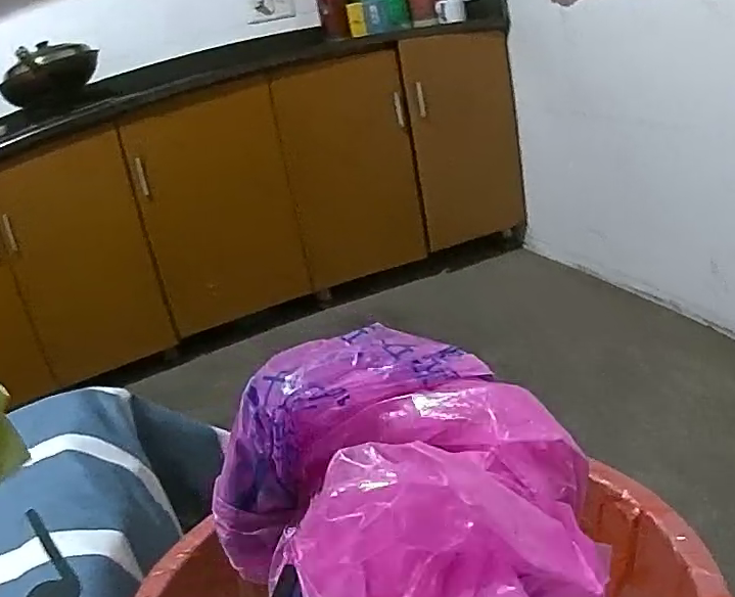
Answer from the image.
Prompt: How far would I have to move to get from the surface at (603,437) to the surface at (131,375) in a straight line in m?
Response: approx. 1.3 metres

Prompt: Farther one, the surface at (329,366) or the surface at (186,374)?
Response: the surface at (186,374)

Prompt: please estimate depth for the magenta plastic bag near (415,576)
(in m)
If something is missing from the image, reply null.
Response: approx. 0.1 metres

